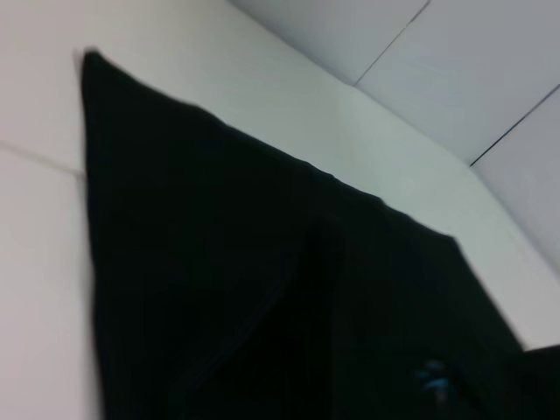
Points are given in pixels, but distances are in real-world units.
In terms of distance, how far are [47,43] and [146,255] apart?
0.21 metres

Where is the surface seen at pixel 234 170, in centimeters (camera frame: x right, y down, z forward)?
(-3.4, -3.8, 46.5)

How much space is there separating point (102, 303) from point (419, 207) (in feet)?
1.81

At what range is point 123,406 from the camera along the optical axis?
241mm

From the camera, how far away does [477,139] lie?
1169 mm

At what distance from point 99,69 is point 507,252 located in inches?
27.89

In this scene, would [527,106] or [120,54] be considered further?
[527,106]

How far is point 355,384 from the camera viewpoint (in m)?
0.35

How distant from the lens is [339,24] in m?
0.91

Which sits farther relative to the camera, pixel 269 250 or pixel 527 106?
pixel 527 106

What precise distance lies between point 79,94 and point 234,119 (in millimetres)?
185

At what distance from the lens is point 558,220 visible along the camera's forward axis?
1.03 m

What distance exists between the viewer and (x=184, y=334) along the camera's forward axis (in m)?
0.29

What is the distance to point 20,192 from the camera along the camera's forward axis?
0.29 metres

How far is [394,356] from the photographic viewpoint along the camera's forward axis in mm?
411

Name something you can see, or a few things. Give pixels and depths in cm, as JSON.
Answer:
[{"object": "blue label", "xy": [433, 379], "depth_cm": 42.4}, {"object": "black shirt", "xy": [263, 290], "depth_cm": 36.5}]

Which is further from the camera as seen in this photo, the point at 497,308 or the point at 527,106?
the point at 527,106

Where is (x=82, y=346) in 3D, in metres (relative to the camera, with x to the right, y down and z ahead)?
(-0.090, 0.062, 0.252)
